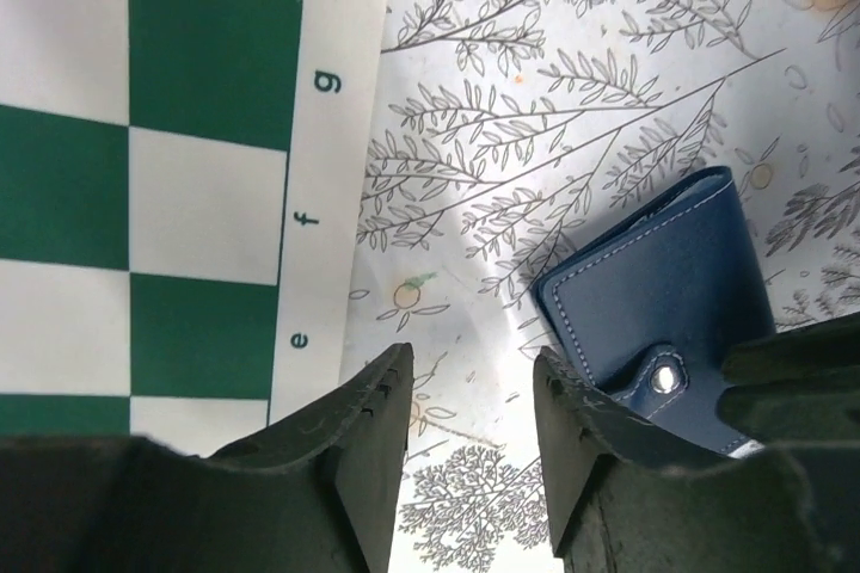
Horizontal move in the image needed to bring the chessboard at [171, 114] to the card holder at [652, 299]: right.
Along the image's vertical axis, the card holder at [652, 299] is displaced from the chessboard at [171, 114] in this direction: down.
